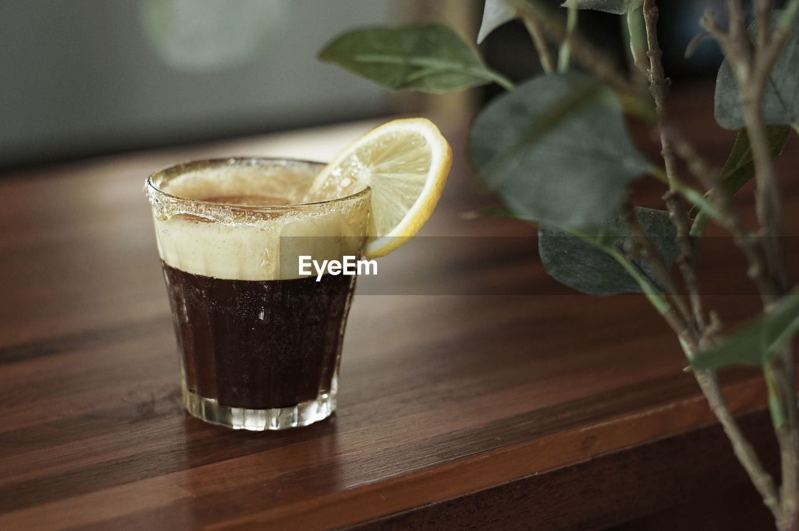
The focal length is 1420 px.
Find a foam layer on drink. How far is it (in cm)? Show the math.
Pixel: (248, 222)
Edge pixels: (153, 217), (366, 223)
Apparent size = √((366 − 153)² + (223 − 217)²) = 213 px
True size ≈ 7.4 cm
Depth = focal length × true size / apparent size = 1420 × 7.4 / 213 = 49.3 cm
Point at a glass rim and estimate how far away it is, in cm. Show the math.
Pixel: (240, 160)
Edge pixels: (148, 177), (370, 188)
Apparent size = √((370 − 148)² + (188 − 177)²) = 222 px
True size ≈ 8.5 cm
Depth = focal length × true size / apparent size = 1420 × 8.5 / 222 = 54.4 cm
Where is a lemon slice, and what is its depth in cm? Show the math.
Pixel: (392, 179)
Edge pixels: (365, 254), (429, 121)
Apparent size = √((429 − 365)² + (254 − 121)²) = 148 px
True size ≈ 5.4 cm
Depth = focal length × true size / apparent size = 1420 × 5.4 / 148 = 51.8 cm
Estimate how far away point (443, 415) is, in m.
0.510
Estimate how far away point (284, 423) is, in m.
0.501
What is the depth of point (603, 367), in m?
0.555
